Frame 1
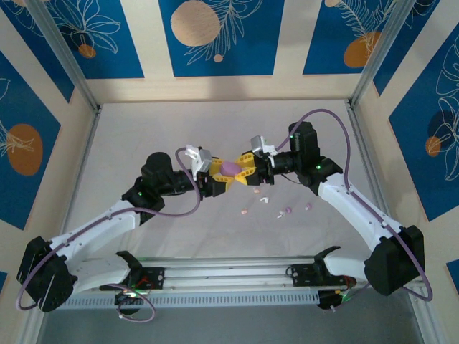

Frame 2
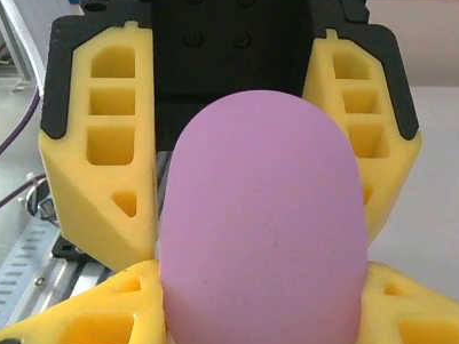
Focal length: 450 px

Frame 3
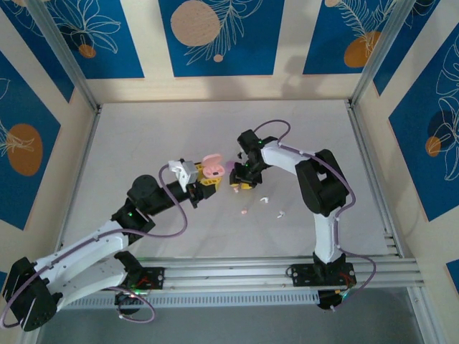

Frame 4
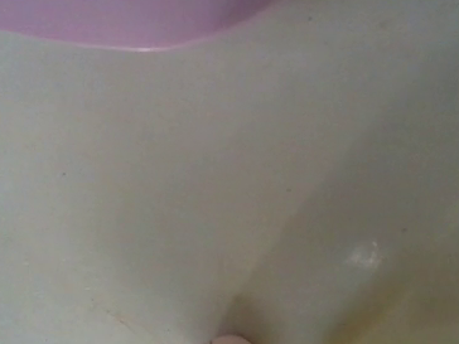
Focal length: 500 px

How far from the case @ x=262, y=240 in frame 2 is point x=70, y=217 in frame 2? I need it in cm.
About 4.9 centimetres, straight-line.
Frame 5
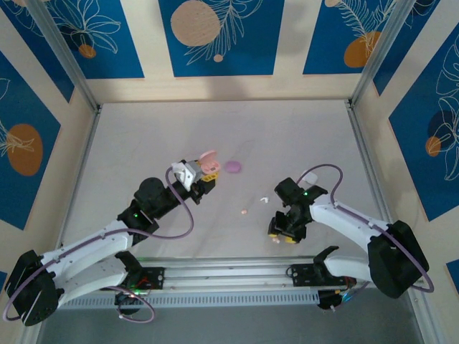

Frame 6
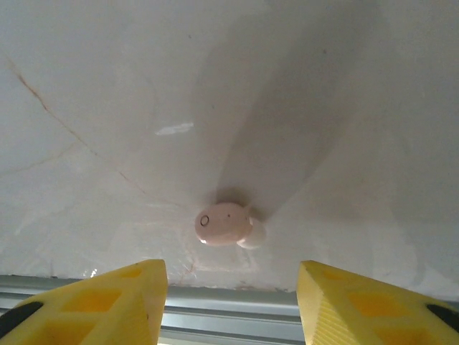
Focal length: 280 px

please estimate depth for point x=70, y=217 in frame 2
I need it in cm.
About 10.8 centimetres.
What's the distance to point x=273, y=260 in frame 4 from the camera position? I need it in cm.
Looks like 8.8 centimetres.
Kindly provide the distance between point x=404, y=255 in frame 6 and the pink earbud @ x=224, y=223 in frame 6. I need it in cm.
That's roughly 7.1 centimetres.
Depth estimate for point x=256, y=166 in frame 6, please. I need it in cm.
Looks like 9.7 centimetres.
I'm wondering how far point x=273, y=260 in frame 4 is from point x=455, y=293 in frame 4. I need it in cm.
Estimated: 3.0 centimetres.
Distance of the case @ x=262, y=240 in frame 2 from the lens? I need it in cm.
Roughly 8.4 centimetres from the viewpoint.
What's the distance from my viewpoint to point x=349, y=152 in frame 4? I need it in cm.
7.5 centimetres from the camera.
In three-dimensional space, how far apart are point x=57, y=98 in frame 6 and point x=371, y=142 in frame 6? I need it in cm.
Around 10.5 centimetres, point to point.
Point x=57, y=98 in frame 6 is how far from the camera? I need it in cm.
Maybe 9.8 centimetres.
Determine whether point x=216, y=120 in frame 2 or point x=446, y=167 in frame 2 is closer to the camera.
It's point x=216, y=120 in frame 2.
